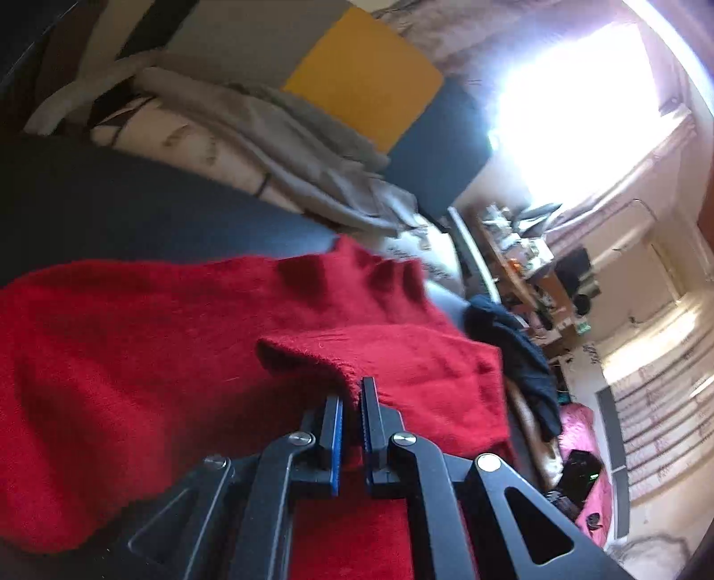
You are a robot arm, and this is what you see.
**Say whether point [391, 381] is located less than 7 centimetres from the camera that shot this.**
Nope

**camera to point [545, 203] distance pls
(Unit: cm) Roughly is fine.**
132 centimetres

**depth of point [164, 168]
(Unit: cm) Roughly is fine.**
22 centimetres

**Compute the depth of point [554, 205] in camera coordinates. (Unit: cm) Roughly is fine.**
130 centimetres

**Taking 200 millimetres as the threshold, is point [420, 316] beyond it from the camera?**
Yep

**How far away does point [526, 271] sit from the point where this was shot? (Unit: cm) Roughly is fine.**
140 centimetres

